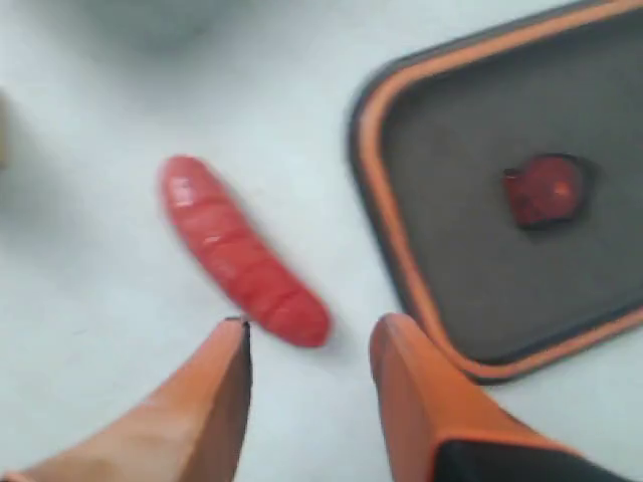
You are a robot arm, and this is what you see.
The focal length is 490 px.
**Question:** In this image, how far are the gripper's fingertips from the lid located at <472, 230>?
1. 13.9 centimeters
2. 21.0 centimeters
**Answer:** 1. 13.9 centimeters

